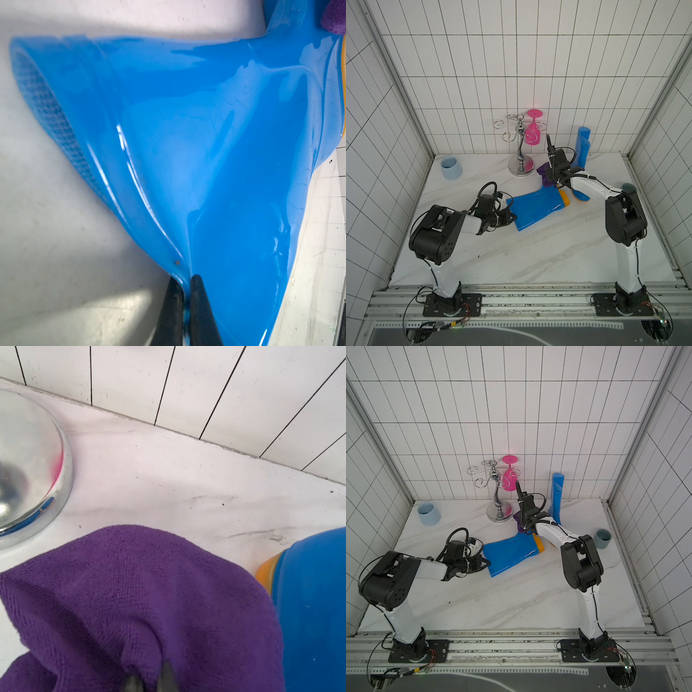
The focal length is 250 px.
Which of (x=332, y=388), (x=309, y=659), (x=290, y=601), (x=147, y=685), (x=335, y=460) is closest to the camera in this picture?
(x=147, y=685)

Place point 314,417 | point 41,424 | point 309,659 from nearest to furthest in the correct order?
1. point 309,659
2. point 41,424
3. point 314,417

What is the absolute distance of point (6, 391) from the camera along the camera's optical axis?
0.24 metres

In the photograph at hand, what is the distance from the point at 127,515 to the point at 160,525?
0.109 feet

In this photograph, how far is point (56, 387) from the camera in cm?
27.9

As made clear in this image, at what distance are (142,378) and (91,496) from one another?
12.7 cm

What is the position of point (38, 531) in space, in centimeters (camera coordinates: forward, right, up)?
(21.1, -11.9, -1.1)

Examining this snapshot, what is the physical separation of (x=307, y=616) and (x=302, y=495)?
0.553 ft

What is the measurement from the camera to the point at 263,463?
31.5 centimetres

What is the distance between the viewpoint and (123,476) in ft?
0.84

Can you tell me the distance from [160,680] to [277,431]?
0.944 feet

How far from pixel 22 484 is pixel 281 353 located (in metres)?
0.24

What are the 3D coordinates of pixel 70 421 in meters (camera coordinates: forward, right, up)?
(0.267, -0.110, 0.096)

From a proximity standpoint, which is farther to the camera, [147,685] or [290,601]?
[290,601]

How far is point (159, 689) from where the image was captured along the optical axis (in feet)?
0.24

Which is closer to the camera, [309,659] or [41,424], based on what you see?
[309,659]

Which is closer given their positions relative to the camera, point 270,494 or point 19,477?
point 19,477

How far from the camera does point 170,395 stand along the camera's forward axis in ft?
0.91

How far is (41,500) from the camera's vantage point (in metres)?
0.20

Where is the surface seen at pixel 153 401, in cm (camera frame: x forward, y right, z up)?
(28.5, -2.3, 12.0)

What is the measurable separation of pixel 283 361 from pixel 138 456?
0.15m

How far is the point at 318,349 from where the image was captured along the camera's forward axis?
23.2 centimetres

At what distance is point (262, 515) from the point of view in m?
0.28
